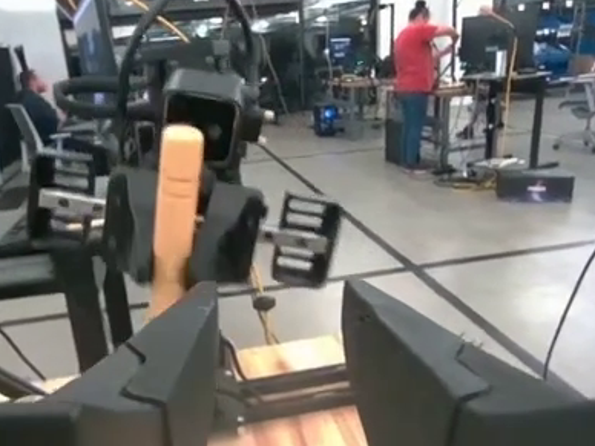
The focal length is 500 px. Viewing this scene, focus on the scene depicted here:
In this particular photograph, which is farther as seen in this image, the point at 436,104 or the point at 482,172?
the point at 436,104

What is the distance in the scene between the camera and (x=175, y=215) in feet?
0.692

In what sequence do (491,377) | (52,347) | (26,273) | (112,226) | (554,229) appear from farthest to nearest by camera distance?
(554,229) > (52,347) > (26,273) > (112,226) > (491,377)

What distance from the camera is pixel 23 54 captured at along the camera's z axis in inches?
208.08

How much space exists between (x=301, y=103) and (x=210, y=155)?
21.763 ft

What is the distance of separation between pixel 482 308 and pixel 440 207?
1.670 m

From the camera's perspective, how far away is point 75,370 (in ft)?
7.405

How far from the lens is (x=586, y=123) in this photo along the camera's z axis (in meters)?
6.203

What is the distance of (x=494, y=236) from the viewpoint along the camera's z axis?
142.37 inches

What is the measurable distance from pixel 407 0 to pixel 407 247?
3969 millimetres

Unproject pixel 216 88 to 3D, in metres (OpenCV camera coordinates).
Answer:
(-0.048, -0.080, 0.290)

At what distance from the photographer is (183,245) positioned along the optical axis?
0.219 meters

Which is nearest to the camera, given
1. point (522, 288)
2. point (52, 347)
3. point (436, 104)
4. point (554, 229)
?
point (52, 347)

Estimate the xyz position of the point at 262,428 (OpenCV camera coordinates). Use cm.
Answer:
(-5.0, 28.7, 69.6)

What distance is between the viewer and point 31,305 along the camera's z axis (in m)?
2.869

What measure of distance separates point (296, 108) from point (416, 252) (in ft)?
12.716

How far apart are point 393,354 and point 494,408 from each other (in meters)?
0.023

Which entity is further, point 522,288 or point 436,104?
point 436,104

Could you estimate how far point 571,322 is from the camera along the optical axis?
256.9 cm

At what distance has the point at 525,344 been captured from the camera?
2398 mm

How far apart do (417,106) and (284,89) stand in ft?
7.036

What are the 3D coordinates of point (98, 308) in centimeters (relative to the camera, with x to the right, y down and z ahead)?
(-47.0, 20.3, 112.9)
